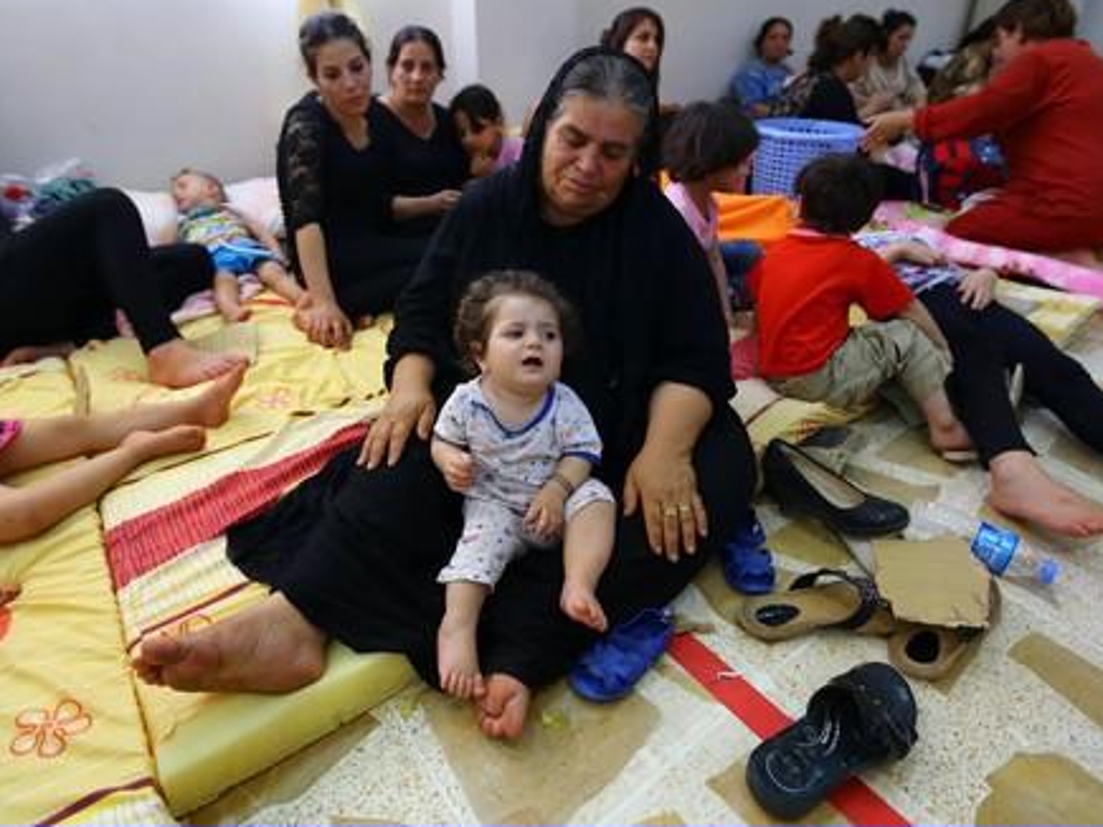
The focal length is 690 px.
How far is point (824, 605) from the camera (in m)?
1.135
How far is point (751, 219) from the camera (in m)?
2.658
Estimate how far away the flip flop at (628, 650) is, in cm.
105.4
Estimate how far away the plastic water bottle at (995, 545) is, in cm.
124.6
